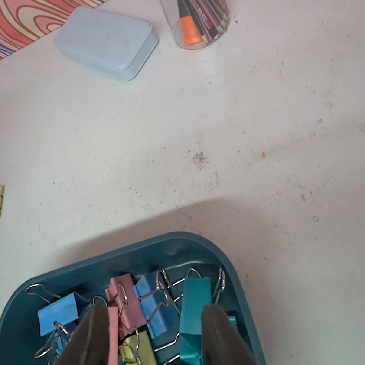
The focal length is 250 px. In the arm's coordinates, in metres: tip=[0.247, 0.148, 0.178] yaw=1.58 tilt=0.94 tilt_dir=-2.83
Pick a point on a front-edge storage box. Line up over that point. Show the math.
Front-edge storage box: pixel (161, 250)
Going straight down, the gripper lands at: (227, 306)
Gap right in the image: about -0.050 m
Gap up in the image: about 0.045 m
Image right, in the arm's axes = (cos(yaw), sin(yaw)) = (cos(1.58), sin(1.58)) = (-0.009, 1.000)
Image up, in the arm's axes = (-sin(yaw), cos(yaw)) = (-1.000, -0.009)
Move = gap right * image right + gap up * image up = -0.050 * (-0.009, 1.000) + 0.045 * (-1.000, -0.009) = (-0.045, -0.050) m
New position = tip + move = (0.247, 0.148) + (-0.045, -0.050) = (0.202, 0.098) m
Length of the move = sqrt((-0.045)^2 + (-0.050)^2) = 0.067 m
Lined up to begin with (within 0.02 m)? 0.067 >= 0.02, so no
